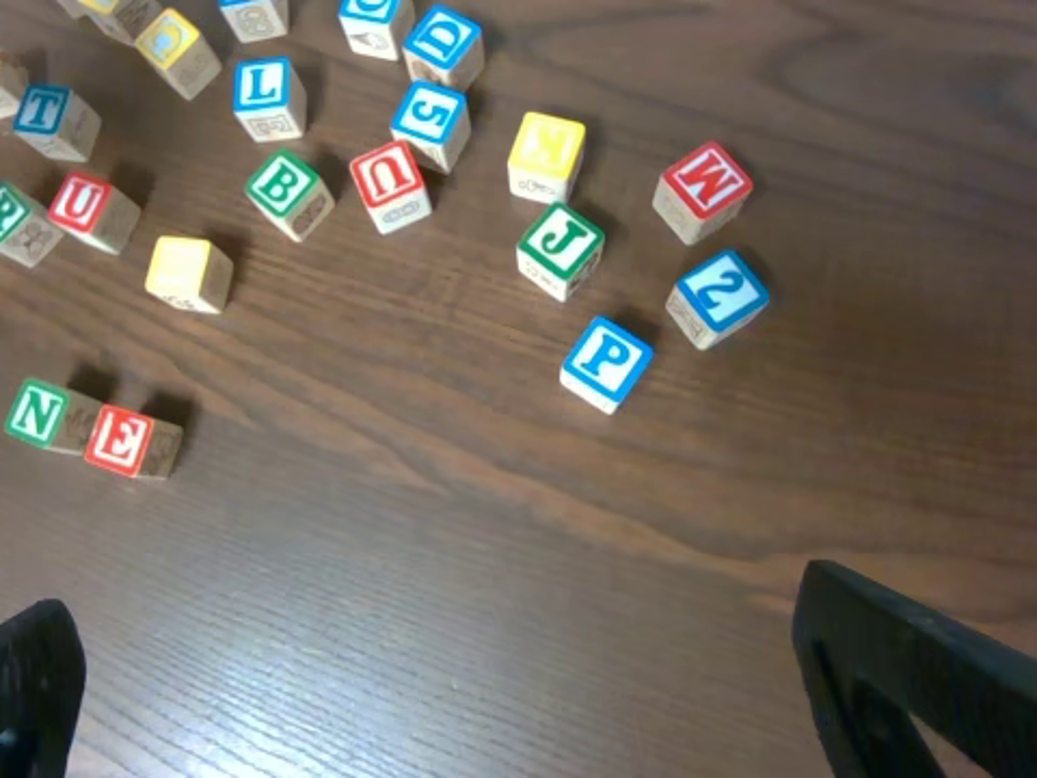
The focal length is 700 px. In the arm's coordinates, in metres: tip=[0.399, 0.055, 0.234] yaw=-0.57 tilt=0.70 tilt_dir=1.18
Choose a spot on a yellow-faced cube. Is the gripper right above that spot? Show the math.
Yellow-faced cube: pixel (191, 269)
Spot straight below the gripper: (499, 593)
Gap right in the image ≈ -0.149 m
Gap up in the image ≈ 0.156 m
Image right, in the arm's axes = (cos(yaw), sin(yaw)) = (cos(-0.57), sin(-0.57)) = (0.842, -0.540)
Image up, in the arm's axes = (-sin(yaw), cos(yaw)) = (0.540, 0.842)
Move = gap right × image right + gap up × image up = -0.149 × (0.842, -0.540) + 0.156 × (0.540, 0.842) = (-0.041, 0.212) m
Goal = tip + move = (0.399, 0.055) + (-0.041, 0.212) = (0.358, 0.267) m
Length of the move = √((-0.041)² + 0.212²) = 0.216 m
Lined up (within 0.02 m)? 0.216 ≥ 0.02, so no
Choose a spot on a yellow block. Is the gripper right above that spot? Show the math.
Yellow block: pixel (545, 154)
Spot straight below the gripper: (499, 593)
Gap right in the image ≈ 0.029 m
Gap up in the image ≈ 0.201 m
Image right, in the arm's axes = (cos(yaw), sin(yaw)) = (cos(-0.57), sin(-0.57)) = (0.842, -0.540)
Image up, in the arm's axes = (-sin(yaw), cos(yaw)) = (0.540, 0.842)
Move = gap right × image right + gap up × image up = 0.029 × (0.842, -0.540) + 0.201 × (0.540, 0.842) = (0.133, 0.154) m
Goal = tip + move = (0.399, 0.055) + (0.133, 0.154) = (0.532, 0.209) m
Length of the move = √(0.133² + 0.154²) = 0.203 m
Lined up (within 0.02 m)? 0.203 ≥ 0.02, so no
